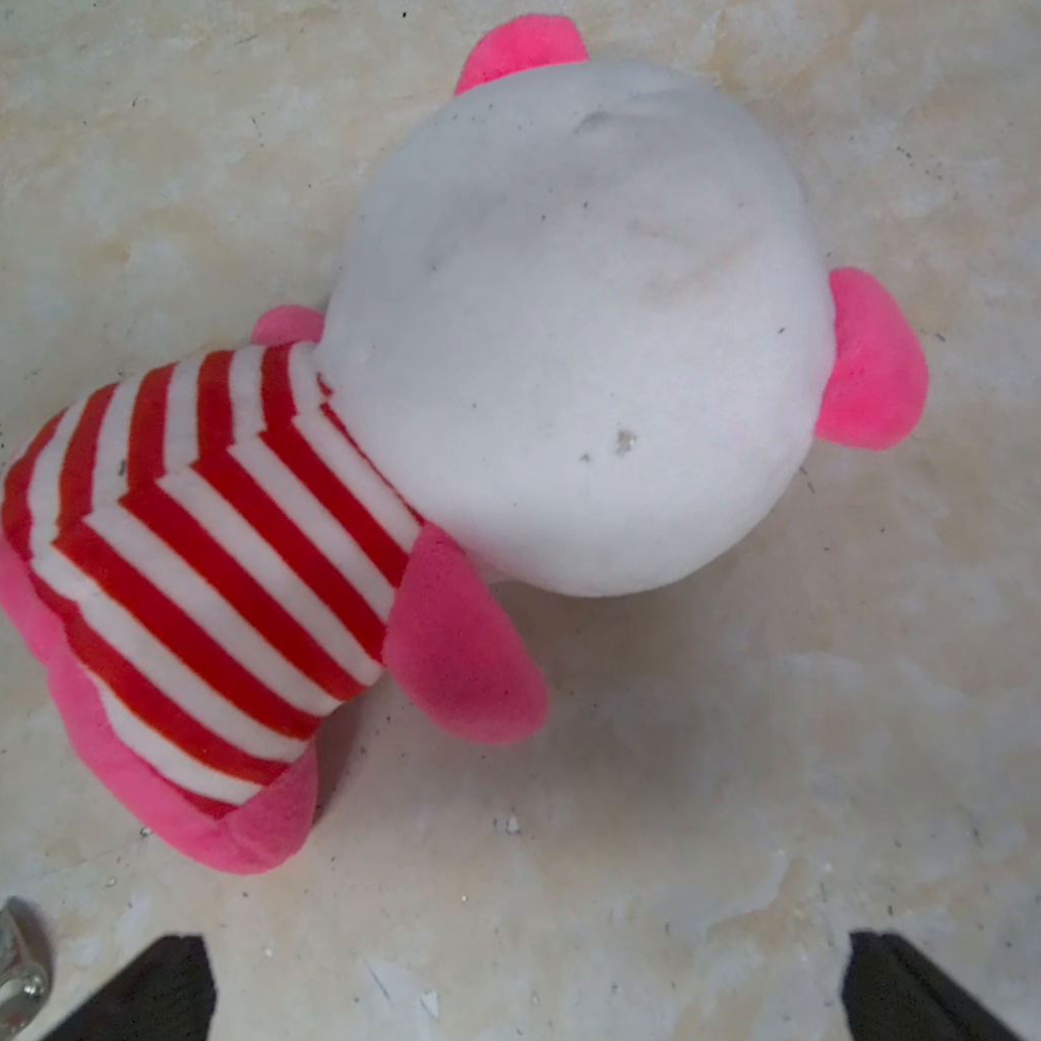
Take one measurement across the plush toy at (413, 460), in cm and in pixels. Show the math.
Real size ≈ 17.0 cm
Endpoints: (69, 734), (788, 163)
Apparent size = sqrt((788 - 69)^2 + (734 - 163)^2) = 918 px
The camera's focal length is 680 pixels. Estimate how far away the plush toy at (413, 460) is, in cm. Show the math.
Depth = focal length * real size / apparent size = 680 * 17.0 / 918 = 12.6 cm
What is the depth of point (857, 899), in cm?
15.9
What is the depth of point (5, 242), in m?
0.24
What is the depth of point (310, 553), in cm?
12.9
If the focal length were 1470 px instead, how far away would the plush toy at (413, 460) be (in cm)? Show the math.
Depth = focal length * real size / apparent size = 1470 * 17.0 / 918 = 27.2 cm
